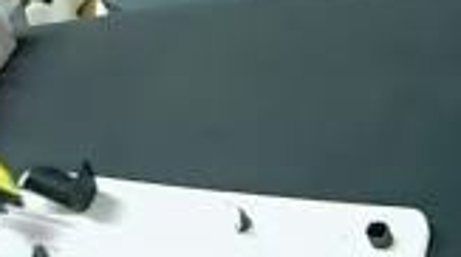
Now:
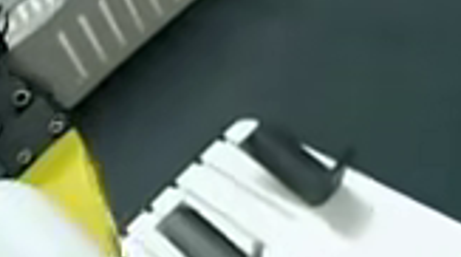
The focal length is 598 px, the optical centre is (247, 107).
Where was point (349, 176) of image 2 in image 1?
[101, 182]
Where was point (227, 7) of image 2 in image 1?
[8, 90]
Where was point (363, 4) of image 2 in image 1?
[104, 54]
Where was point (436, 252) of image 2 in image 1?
[172, 214]
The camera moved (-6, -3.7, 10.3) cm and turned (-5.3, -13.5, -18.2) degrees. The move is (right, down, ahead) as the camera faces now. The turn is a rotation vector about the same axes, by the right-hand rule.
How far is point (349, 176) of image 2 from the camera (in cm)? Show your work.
In image 1: (101, 182)
Lens distortion: small
Corrected for the turn = (101, 182) rotated by (5.3, 13.5, 18.2) degrees = (236, 100)
Parallax in x = 236 - 349 = -113 px
Pixels from centre = 236 - 247 = -11 px
Depth = (focal length * move right - pixels from centre * move ahead) / parallax = (598 * (-6) - (-11) * 10.3) / (-113) = (-3588 - (-113.3)) / (-113) = -3474.7 / (-113) = 30.7 cm
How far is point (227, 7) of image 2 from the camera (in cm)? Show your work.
In image 1: (8, 90)
Lens distortion: too large to triangulate
Depth ≈ 47.7 cm
